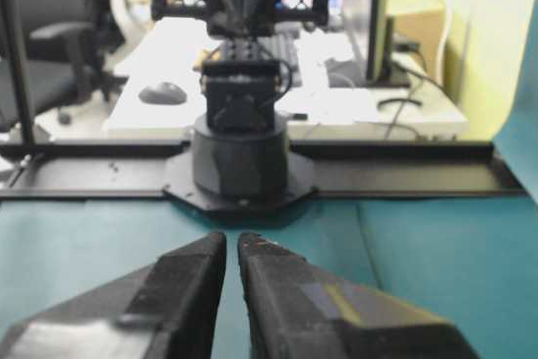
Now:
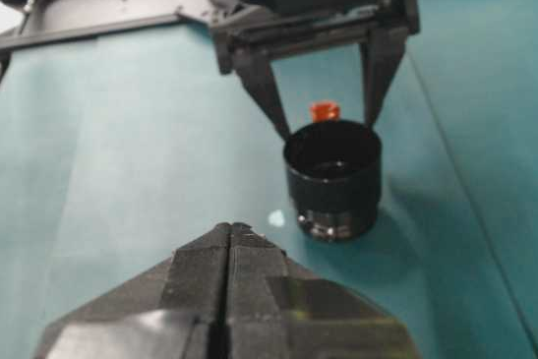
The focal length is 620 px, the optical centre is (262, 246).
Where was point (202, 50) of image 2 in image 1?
[182, 227]
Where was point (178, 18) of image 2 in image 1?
[164, 194]
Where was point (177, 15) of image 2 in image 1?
[163, 192]
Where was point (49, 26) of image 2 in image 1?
[42, 183]
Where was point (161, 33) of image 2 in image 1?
[146, 206]
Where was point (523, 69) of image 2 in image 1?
[474, 284]
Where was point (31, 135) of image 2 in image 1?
[6, 282]
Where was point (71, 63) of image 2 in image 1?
[56, 220]
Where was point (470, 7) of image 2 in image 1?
[429, 223]
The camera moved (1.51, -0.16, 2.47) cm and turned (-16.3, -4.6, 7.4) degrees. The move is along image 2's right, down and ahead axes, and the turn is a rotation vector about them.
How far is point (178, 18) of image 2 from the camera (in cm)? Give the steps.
Same point in image 1: (164, 194)
Lens distortion: small
Corrected for the turn = (164, 194) rotated by (16.3, 4.6, -7.4) degrees = (192, 20)
Shift in x = 192 - 178 = 14 px
Pixels from centre = 192 - 262 = -70 px
Depth = (focal length * move right - pixels from centre * move ahead) / shift = (620 * 1.51 - (-70) * 2.47) / 14 = (936.2 - (-172.9)) / 14 = 1109.1 / 14 = 79.2 cm
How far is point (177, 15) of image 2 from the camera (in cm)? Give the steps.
Same point in image 1: (163, 192)
Lens distortion: small
Corrected for the turn = (163, 192) rotated by (16.3, 4.6, -7.4) degrees = (191, 18)
Shift in x = 191 - 177 = 14 px
Pixels from centre = 191 - 262 = -71 px
Depth = (focal length * move right - pixels from centre * move ahead) / shift = (620 * 1.51 - (-71) * 2.47) / 14 = (936.2 - (-175.37)) / 14 = 1111.57 / 14 = 79.4 cm
